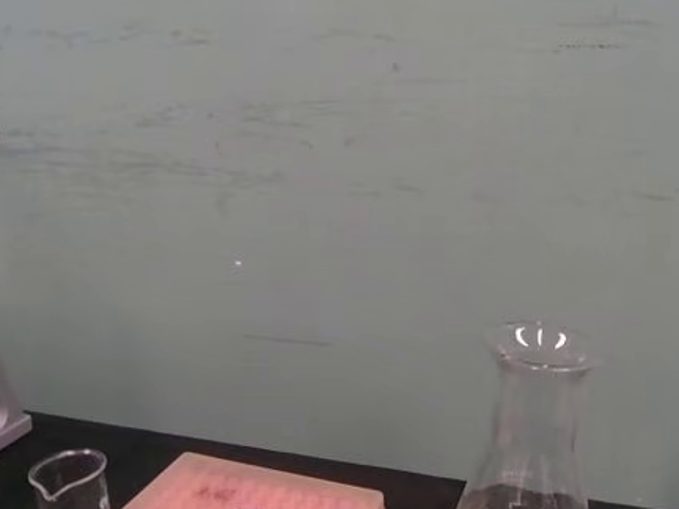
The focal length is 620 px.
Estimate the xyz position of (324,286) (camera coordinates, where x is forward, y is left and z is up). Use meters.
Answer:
(0.679, 0.016, -0.036)

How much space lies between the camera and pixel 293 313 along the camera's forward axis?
0.698m

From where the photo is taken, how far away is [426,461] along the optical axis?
695mm

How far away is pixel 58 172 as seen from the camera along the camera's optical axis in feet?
2.434

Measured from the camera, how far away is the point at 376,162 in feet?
2.065

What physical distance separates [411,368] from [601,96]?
0.327m

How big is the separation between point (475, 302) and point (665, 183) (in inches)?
8.10

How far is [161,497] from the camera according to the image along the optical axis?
0.295m

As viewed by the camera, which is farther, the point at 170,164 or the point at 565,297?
the point at 170,164

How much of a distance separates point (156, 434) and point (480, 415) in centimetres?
36.0

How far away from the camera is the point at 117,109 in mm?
700

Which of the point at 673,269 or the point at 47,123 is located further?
the point at 47,123

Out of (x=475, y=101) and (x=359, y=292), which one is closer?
(x=475, y=101)

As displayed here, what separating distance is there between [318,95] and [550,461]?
1.566ft

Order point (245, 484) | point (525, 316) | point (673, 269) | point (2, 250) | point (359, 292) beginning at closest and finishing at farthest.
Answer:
1. point (245, 484)
2. point (673, 269)
3. point (525, 316)
4. point (359, 292)
5. point (2, 250)

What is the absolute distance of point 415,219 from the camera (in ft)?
2.071

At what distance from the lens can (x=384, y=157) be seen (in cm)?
62.6

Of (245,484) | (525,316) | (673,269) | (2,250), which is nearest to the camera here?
(245,484)

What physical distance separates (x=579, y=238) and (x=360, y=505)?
1.294 ft

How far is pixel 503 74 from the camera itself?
57.5 cm

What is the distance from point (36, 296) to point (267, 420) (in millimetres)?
341

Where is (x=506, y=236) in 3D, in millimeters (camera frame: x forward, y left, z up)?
(608, -164, 17)

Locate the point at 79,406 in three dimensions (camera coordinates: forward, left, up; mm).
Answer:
(826, 352, -206)
